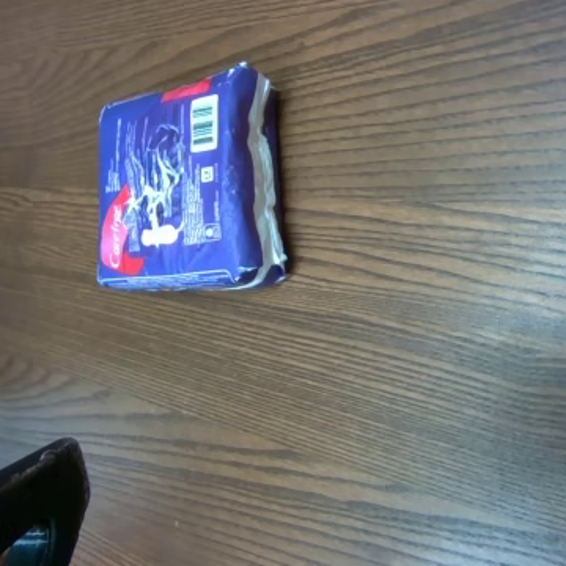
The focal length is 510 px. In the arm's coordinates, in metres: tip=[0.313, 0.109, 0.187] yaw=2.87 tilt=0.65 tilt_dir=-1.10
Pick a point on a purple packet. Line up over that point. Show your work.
Purple packet: pixel (186, 139)
Going straight down, the gripper lands at: (502, 358)
Offset right in the picture ≈ -0.172 m
Offset up in the picture ≈ 0.125 m
Picture right, in the arm's axes = (cos(yaw), sin(yaw)) = (cos(2.87), sin(2.87)) = (-0.963, 0.268)
Picture up, in the arm's axes = (-sin(yaw), cos(yaw)) = (-0.268, -0.963)
Move = offset right * picture right + offset up * picture up = -0.172 * (-0.963, 0.268) + 0.125 * (-0.268, -0.963) = (0.132, -0.166) m
Target = tip + move = (0.313, 0.109) + (0.132, -0.166) = (0.445, -0.057) m
Length of the move = sqrt(0.132^2 + (-0.166)^2) = 0.212 m
Already lined up (within 0.02 m)? 0.212 >= 0.02, so no
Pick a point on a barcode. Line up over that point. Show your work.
Barcode: pixel (203, 104)
Going straight down, the gripper lands at: (502, 358)
Offset right in the picture ≈ -0.160 m
Offset up in the picture ≈ 0.144 m
Picture right, in the arm's axes = (cos(yaw), sin(yaw)) = (cos(2.87), sin(2.87)) = (-0.963, 0.268)
Picture up, in the arm's axes = (-sin(yaw), cos(yaw)) = (-0.268, -0.963)
Move = offset right * picture right + offset up * picture up = -0.160 * (-0.963, 0.268) + 0.144 * (-0.268, -0.963) = (0.115, -0.182) m
Target = tip + move = (0.313, 0.109) + (0.115, -0.182) = (0.428, -0.073) m
Length of the move = sqrt(0.115^2 + (-0.182)^2) = 0.215 m
Already lined up (within 0.02 m)? 0.215 >= 0.02, so no
